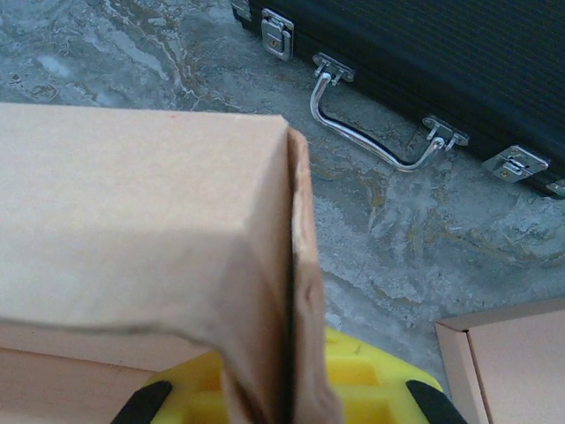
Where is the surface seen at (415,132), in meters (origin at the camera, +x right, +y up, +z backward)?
(0.106, 0.065, -0.277)

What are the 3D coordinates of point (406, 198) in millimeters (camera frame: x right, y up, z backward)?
(96, 11, -269)

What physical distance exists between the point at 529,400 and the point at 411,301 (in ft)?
0.281

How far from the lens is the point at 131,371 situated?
0.407 feet

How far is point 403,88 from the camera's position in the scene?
237 millimetres

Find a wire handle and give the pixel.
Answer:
[360,139]

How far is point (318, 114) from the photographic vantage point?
0.271 meters

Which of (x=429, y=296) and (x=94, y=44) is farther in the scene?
(x=94, y=44)

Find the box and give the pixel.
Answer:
[133,203]

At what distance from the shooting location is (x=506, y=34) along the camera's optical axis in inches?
8.63

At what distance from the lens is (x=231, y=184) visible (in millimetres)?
66

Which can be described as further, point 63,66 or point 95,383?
point 63,66

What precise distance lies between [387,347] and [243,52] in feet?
0.865

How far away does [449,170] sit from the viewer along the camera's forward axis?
272mm

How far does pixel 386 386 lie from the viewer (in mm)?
61

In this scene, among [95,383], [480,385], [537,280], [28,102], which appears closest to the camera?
[95,383]

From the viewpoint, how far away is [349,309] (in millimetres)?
255

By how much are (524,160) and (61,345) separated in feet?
0.891

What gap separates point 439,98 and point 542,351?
169mm
